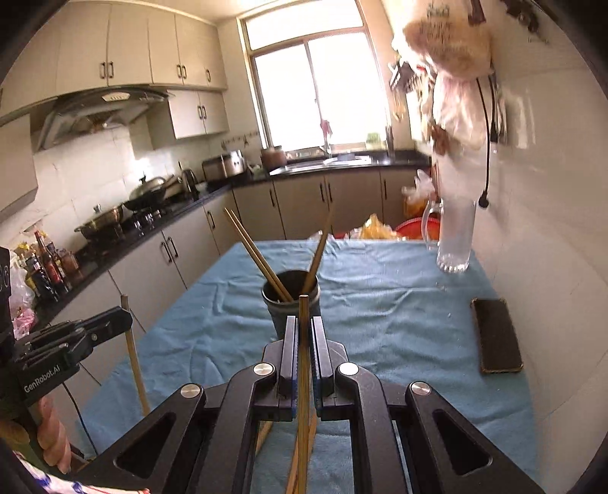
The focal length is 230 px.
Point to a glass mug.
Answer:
(454, 237)

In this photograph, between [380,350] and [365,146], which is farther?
[365,146]

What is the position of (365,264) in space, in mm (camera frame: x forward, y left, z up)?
(525, -152, -3)

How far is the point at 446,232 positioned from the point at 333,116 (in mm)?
1826

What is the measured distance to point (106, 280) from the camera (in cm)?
77.2

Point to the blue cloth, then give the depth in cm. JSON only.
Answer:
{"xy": [387, 319], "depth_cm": 36.8}

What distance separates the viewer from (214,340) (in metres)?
0.389

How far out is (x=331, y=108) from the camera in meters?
1.726

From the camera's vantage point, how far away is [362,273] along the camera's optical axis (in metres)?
0.498

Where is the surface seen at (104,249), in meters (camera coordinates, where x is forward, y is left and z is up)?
(0.918, 1.038, 0.071)

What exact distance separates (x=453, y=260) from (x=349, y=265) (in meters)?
0.245

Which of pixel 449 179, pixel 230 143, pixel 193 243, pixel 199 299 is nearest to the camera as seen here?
pixel 199 299

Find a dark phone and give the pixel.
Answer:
(496, 334)

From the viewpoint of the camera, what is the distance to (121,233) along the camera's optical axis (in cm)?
105.0

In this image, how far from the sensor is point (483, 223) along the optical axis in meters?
0.575

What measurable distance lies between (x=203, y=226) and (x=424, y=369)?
1.459 m

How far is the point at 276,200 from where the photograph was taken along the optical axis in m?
1.655

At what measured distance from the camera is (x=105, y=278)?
768mm

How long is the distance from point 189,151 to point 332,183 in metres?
1.444

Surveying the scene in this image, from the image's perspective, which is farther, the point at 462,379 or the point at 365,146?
the point at 365,146
